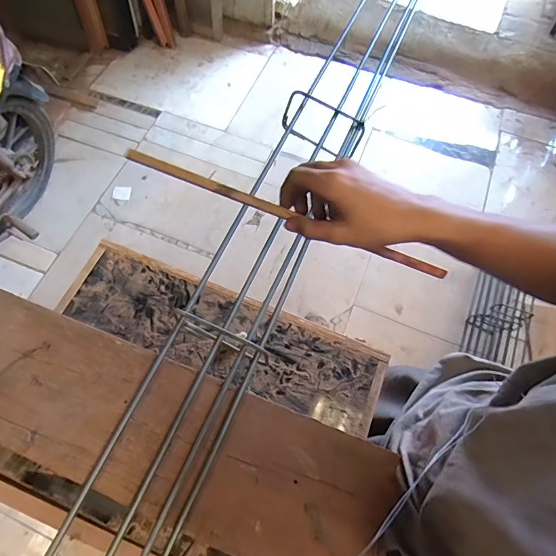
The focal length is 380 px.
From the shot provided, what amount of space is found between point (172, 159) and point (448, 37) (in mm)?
1705

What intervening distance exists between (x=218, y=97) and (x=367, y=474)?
2143mm

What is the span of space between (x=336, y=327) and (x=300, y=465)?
117.0cm

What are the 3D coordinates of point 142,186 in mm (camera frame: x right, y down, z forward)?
(-635, -429, 1796)

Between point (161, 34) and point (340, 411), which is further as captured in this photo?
point (161, 34)

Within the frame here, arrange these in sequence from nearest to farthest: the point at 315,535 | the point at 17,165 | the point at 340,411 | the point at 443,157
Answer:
the point at 315,535
the point at 340,411
the point at 17,165
the point at 443,157

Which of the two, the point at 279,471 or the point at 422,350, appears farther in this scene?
the point at 422,350

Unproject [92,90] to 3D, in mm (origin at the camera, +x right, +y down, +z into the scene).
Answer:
(-1007, -1018, 2087)

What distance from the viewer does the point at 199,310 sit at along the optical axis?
23.05 inches

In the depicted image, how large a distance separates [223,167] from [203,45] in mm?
904

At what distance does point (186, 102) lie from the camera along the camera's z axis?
206.0 centimetres

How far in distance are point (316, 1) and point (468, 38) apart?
2.918ft

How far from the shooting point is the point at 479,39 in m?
2.175

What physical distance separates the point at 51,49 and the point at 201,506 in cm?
271.5

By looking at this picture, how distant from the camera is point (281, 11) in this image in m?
2.225

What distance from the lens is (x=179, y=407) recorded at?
0.388 m

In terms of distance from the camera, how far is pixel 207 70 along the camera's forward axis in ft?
6.857

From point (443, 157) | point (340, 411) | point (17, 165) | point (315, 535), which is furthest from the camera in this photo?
point (443, 157)

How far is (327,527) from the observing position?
0.348m

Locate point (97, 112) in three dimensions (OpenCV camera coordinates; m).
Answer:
(-0.920, -0.843, 1.963)

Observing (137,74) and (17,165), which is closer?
(17,165)

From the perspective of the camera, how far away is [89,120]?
6.438 ft

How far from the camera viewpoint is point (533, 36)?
219.7cm
